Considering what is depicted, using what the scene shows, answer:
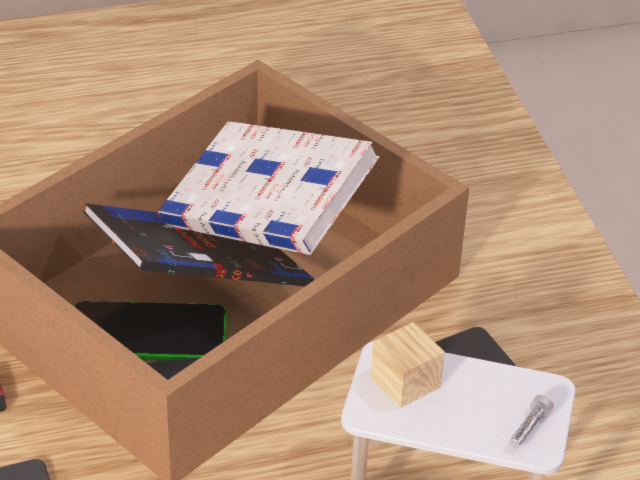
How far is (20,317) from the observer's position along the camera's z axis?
1511 mm

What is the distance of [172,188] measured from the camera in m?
1.72

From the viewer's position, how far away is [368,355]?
1.41 meters

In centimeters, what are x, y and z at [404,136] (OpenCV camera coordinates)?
(9.7, -11.9, 184.3)

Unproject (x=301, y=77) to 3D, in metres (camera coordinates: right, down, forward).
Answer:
(-0.022, -0.194, 1.923)

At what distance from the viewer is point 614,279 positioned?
1674mm

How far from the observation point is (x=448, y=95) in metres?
1.90

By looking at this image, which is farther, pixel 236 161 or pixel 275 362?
pixel 236 161

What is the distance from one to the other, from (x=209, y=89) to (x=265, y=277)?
0.24 metres

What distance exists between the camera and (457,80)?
1.93 metres

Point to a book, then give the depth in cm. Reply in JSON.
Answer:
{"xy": [269, 186], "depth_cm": 155.2}

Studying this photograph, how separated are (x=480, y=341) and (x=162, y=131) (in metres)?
0.39

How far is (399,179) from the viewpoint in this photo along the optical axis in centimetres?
164.2

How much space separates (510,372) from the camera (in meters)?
1.40

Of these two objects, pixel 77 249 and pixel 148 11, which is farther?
pixel 148 11

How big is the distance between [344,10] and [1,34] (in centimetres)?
42.7

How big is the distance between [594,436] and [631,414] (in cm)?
4.8

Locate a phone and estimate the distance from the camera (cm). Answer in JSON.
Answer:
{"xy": [160, 327], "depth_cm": 158.6}

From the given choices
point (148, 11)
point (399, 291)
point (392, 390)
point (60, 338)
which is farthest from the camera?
point (148, 11)
